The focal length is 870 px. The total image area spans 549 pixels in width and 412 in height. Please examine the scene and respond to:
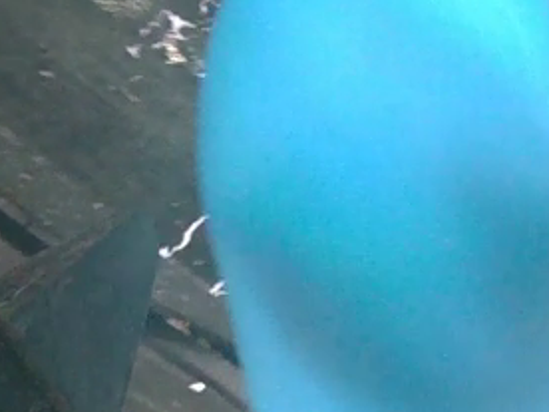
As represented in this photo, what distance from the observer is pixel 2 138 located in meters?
0.232

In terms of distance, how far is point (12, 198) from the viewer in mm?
245

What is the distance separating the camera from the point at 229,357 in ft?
0.887

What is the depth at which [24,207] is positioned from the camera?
0.810 ft

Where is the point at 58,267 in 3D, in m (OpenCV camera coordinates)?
(-0.026, 0.007, 0.113)

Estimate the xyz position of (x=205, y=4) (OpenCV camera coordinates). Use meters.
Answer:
(-0.015, -0.046, 0.200)

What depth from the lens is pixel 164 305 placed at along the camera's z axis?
0.260 m

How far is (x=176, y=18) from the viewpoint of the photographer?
8.02 inches

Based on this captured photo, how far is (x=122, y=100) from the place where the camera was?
0.716 ft

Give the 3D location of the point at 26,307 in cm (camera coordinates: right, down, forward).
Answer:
(-2.7, 1.1, 10.4)

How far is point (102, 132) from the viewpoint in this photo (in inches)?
8.85

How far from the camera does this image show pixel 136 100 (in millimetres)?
218
